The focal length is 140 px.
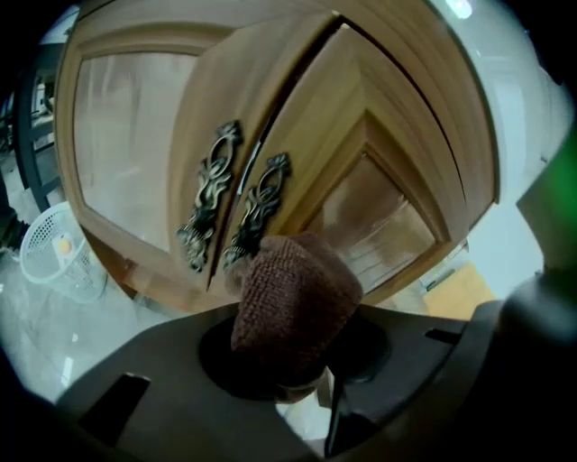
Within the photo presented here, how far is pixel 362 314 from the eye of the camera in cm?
7.6
